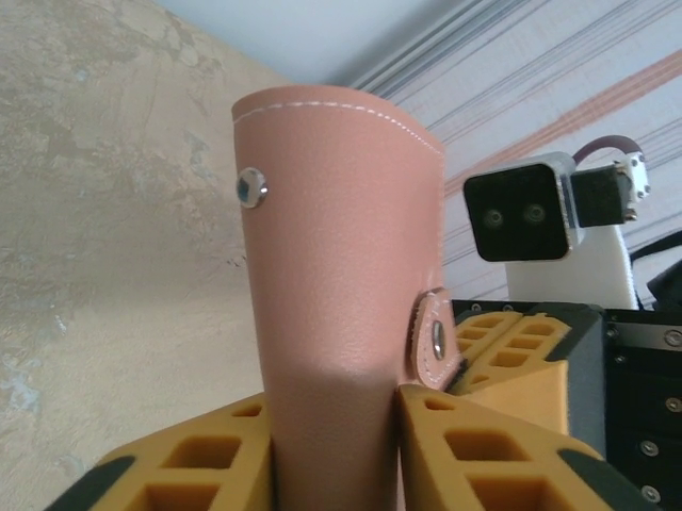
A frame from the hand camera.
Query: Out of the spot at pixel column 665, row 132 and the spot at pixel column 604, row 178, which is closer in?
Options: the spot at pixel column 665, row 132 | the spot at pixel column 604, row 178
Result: the spot at pixel column 604, row 178
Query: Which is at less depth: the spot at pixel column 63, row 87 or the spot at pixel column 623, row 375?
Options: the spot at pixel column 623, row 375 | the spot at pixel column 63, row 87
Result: the spot at pixel column 623, row 375
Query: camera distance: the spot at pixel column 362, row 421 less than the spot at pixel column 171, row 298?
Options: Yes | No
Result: Yes
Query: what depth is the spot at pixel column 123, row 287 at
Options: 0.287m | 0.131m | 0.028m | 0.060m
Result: 0.287m
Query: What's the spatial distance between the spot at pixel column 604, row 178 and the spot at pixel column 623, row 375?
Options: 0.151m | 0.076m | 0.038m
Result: 0.076m
